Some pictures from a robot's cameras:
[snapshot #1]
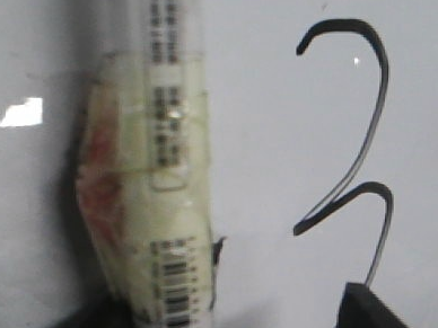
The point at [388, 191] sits 15cm from the camera.
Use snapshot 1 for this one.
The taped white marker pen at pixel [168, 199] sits 9cm from the camera.
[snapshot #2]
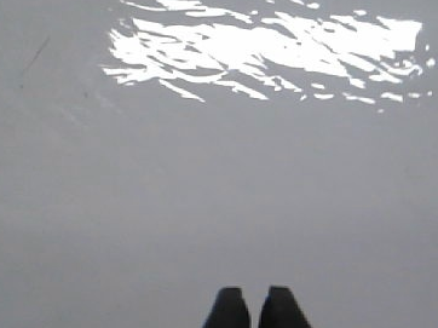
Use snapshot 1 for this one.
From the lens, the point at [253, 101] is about 12cm away.
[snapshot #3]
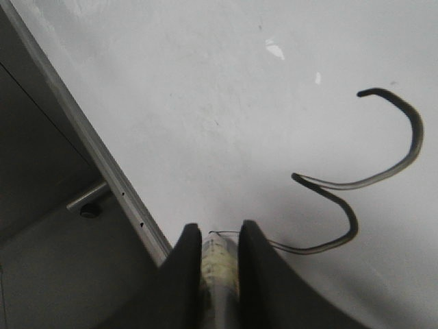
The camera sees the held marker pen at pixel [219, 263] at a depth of 9cm.
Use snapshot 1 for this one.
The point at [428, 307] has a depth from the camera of 18cm.
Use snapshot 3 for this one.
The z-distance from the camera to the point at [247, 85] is 18cm.
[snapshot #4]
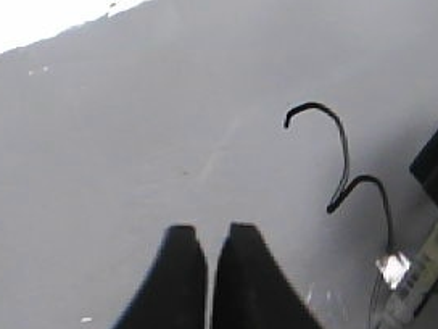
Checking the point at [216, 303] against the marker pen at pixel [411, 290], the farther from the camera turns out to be the marker pen at pixel [411, 290].
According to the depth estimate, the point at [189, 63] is 40cm from the camera.
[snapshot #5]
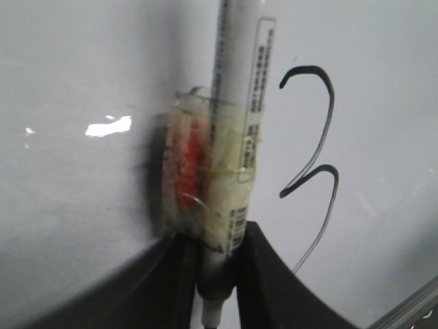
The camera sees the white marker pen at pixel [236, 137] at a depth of 9cm.
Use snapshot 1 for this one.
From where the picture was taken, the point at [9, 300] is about 10cm away.
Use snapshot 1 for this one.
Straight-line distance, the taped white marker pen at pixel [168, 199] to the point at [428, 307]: 12cm.
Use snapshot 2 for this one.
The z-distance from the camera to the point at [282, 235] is 20cm.
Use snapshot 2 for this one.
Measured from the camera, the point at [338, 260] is 20cm away.
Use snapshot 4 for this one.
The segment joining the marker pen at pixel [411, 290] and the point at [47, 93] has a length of 19cm.
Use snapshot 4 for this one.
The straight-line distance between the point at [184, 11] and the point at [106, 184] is 10cm.
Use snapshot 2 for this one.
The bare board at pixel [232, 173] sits 20cm from the camera.
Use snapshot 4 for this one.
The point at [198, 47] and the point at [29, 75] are 9cm apart.
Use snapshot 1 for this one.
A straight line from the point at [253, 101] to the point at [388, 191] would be 6cm long.
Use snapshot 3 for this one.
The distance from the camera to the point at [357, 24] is 14cm.
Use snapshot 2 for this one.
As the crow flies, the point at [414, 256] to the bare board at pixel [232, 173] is 7cm.
